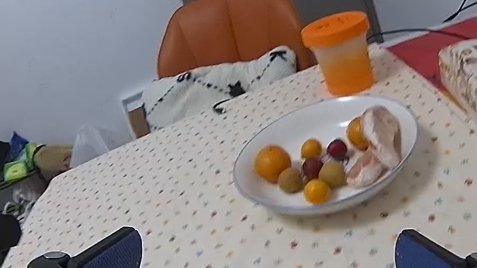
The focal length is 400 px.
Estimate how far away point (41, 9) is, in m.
1.69
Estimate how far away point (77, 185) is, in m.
0.68
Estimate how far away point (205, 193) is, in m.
0.51
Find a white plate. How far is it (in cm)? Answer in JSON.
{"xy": [327, 119], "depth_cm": 50.6}
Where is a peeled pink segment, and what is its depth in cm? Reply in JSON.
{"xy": [381, 126], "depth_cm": 40.0}
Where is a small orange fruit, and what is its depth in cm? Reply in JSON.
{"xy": [271, 160], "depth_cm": 44.4}
